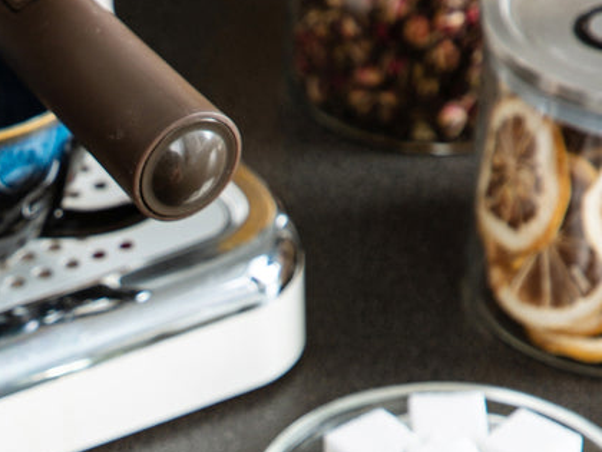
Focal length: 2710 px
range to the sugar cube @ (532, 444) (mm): 786
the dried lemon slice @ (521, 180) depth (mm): 830
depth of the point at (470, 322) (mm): 873
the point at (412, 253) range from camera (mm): 903
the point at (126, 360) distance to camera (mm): 800
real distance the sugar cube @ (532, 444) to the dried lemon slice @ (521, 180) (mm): 93
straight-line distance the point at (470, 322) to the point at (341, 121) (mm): 120
